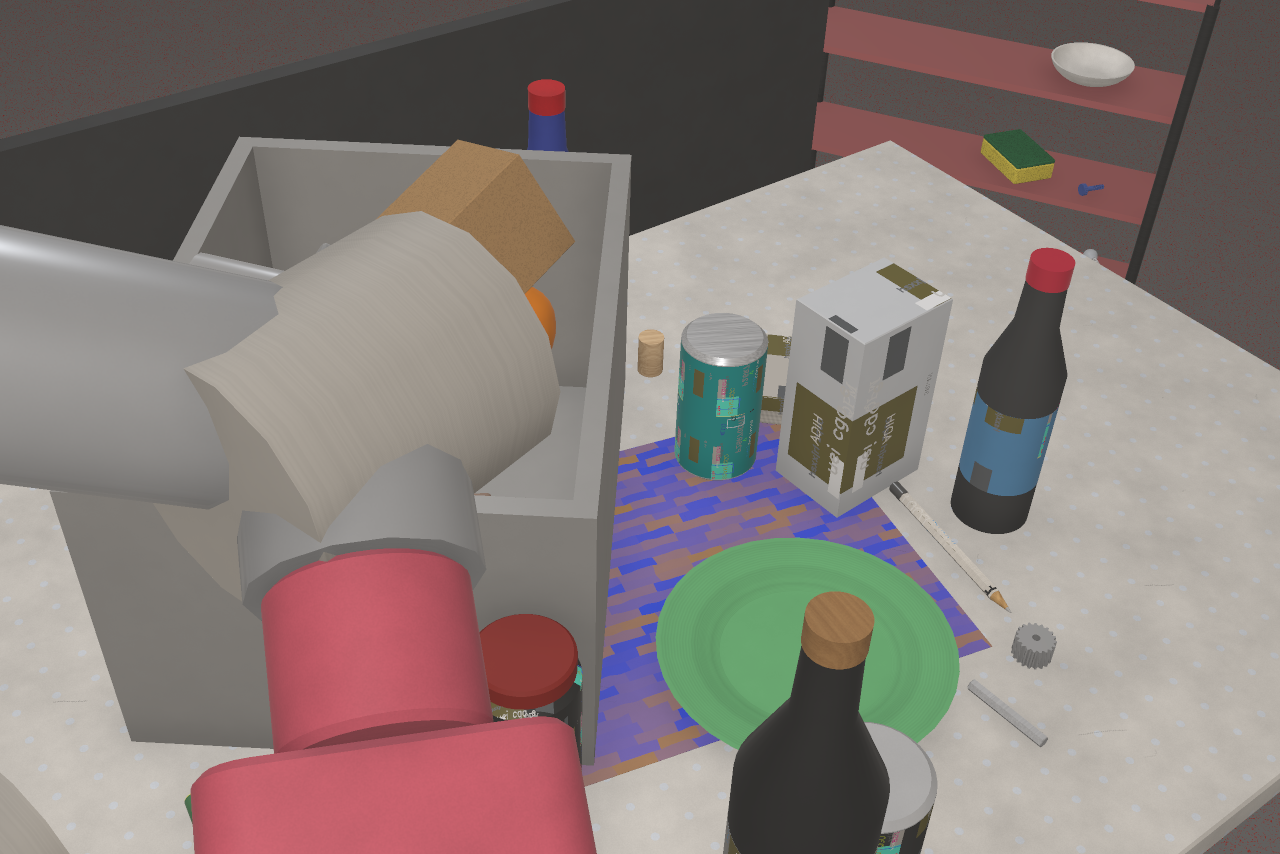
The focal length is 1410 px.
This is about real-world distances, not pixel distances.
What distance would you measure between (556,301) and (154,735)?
455 millimetres

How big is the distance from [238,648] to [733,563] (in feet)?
1.190

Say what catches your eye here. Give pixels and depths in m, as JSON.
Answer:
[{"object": "pencil", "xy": [948, 544], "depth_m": 1.062}, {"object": "plate", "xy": [757, 631], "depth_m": 0.996}]

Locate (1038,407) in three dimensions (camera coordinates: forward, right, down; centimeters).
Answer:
(100.5, 28.4, -1.4)

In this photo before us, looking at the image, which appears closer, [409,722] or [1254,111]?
[409,722]

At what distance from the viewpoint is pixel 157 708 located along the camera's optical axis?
2.923ft

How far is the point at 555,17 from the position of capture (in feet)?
4.470

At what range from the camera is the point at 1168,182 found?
3.367m

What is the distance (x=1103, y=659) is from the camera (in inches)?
39.02

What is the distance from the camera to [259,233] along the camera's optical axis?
43.16 inches

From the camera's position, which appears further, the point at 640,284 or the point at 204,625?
the point at 640,284

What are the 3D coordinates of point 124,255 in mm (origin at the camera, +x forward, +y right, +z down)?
(467, -171, -57)

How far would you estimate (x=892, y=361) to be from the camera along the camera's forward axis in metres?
1.022

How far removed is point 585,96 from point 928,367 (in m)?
0.550

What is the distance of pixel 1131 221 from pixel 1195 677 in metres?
1.388

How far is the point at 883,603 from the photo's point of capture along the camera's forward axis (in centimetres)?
101.3

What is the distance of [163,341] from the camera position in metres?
0.451

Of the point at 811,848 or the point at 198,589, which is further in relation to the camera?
the point at 198,589
